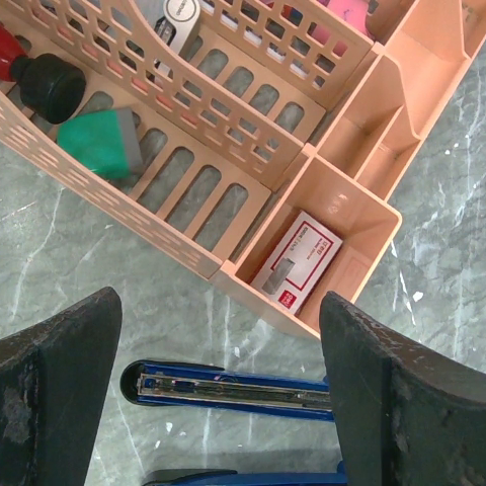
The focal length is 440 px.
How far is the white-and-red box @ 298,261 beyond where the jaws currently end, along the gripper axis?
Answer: Estimated 10.4 centimeters.
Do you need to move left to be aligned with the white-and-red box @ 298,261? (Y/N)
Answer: N
